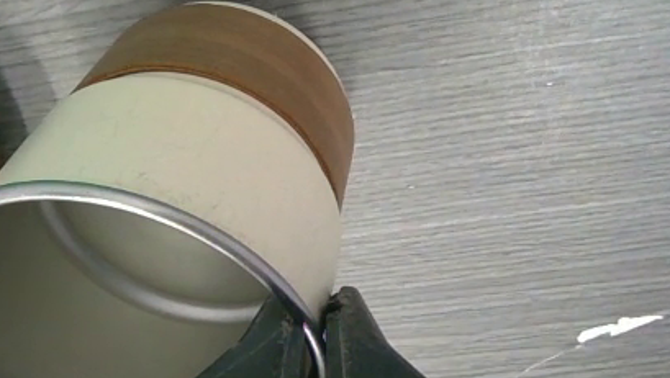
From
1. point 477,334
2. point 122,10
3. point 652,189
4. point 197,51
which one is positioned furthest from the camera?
point 477,334

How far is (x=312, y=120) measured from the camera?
0.15 meters

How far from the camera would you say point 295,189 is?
0.13m

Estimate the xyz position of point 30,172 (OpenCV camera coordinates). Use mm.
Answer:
(-49, -3, 114)

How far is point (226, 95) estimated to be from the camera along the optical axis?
13.2cm

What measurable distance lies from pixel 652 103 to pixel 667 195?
32 millimetres

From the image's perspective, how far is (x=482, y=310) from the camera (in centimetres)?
24.3

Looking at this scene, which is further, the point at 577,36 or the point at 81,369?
the point at 577,36

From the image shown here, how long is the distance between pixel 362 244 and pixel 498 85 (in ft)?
0.22

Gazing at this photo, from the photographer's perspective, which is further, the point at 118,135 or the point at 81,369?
the point at 81,369

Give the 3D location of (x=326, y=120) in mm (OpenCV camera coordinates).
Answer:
(-2, -15, 153)

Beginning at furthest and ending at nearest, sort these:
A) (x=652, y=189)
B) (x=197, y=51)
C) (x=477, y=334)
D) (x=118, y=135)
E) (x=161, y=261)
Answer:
(x=477, y=334)
(x=652, y=189)
(x=161, y=261)
(x=197, y=51)
(x=118, y=135)

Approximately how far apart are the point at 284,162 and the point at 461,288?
0.13 m

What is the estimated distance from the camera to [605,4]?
19.2cm

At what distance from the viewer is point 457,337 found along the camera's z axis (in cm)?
25.0

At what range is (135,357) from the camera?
16.0 cm

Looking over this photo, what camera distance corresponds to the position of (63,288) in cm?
15.7

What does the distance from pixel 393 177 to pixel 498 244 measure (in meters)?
0.04

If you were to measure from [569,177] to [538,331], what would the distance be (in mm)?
61

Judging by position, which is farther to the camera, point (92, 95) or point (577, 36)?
point (577, 36)

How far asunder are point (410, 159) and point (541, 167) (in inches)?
1.57

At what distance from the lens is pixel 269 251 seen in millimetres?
117

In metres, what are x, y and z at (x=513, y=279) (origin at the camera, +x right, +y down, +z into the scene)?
(0.060, 0.030, 0.237)
